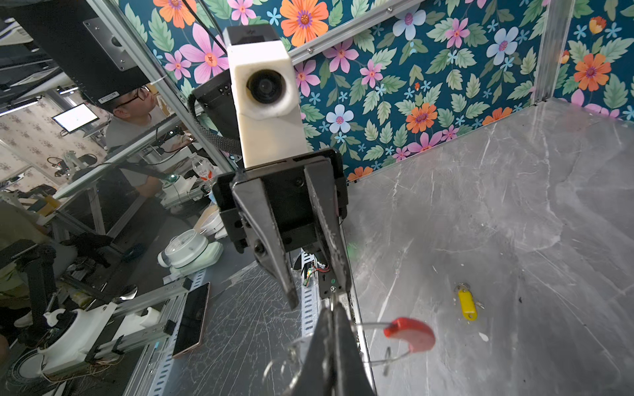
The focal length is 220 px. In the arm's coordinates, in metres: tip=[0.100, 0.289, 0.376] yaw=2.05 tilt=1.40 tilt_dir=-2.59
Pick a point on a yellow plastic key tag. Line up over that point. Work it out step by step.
Yellow plastic key tag: pixel (467, 305)
Where the gripper would land: below the picture
Error right in the picture ≈ 0.119 m
Error up in the picture ≈ 0.148 m
Picture right, in the arm's axes = (cos(yaw), sin(yaw)) = (cos(2.05), sin(2.05)) = (-0.461, 0.887)
Picture up, in the arm's axes = (-sin(yaw), cos(yaw)) = (-0.887, -0.461)
Move = error right * picture right + error up * picture up = 0.119 * (-0.461, 0.887) + 0.148 * (-0.887, -0.461) = (-0.186, 0.037) m
Target = tip + move = (0.100, 0.289) + (-0.186, 0.037) = (-0.086, 0.326) m
Length of the move = sqrt((-0.186)^2 + 0.037^2) = 0.190 m
Lined up already (within 0.02 m)? 0.190 >= 0.02, so no
